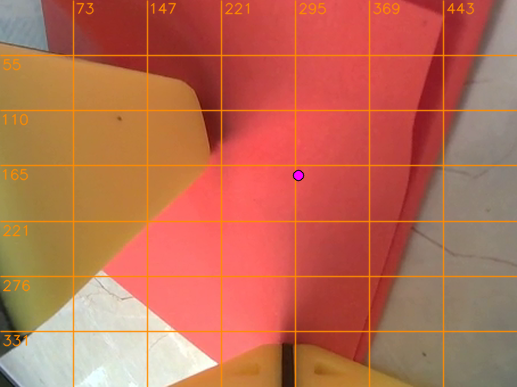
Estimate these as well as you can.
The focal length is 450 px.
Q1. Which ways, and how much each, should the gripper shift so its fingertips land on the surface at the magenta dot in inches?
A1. 0.1 to the right, 1.7 up and 0.0 back

